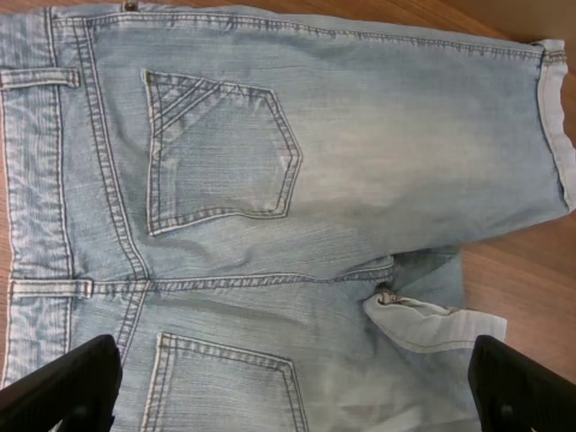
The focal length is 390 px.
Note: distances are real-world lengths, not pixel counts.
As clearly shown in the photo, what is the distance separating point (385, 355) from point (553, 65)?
37.1 cm

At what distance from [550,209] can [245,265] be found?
337 mm

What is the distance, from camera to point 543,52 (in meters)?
0.420

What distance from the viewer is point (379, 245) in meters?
0.359

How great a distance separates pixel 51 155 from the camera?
11.65 inches

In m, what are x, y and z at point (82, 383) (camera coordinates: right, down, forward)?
(-0.042, 0.034, 0.080)

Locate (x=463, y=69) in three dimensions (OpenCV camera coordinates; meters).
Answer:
(0.182, -0.152, 0.397)

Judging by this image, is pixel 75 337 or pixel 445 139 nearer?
pixel 75 337

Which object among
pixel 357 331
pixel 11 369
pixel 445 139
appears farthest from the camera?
pixel 445 139

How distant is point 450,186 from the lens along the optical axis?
1.258 feet

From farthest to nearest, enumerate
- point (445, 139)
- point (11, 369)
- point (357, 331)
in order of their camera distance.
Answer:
1. point (445, 139)
2. point (357, 331)
3. point (11, 369)

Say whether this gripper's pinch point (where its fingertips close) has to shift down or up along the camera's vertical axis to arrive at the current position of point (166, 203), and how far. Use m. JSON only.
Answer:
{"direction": "up", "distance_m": 0.044}

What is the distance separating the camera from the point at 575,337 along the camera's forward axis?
412 millimetres

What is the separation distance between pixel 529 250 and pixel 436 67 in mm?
215

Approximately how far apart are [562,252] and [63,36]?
51.9 cm

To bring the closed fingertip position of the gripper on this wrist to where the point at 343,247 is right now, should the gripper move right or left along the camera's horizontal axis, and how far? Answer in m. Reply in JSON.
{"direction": "right", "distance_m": 0.049}

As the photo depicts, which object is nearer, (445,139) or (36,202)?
(36,202)

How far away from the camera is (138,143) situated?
31.3cm

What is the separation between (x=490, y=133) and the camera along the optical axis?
400 millimetres

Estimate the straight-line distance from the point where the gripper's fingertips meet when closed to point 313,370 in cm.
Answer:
26.0

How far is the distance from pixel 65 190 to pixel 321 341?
0.239 meters

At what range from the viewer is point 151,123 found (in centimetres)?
31.6

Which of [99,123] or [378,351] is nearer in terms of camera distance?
[99,123]

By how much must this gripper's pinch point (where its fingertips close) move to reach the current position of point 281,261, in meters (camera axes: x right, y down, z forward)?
(-0.007, 0.005, 0.240)

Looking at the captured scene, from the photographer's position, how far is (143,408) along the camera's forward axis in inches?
11.77

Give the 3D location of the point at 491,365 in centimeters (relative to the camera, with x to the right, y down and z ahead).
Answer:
(4.5, 3.3, 8.4)

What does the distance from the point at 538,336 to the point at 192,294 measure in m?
0.356
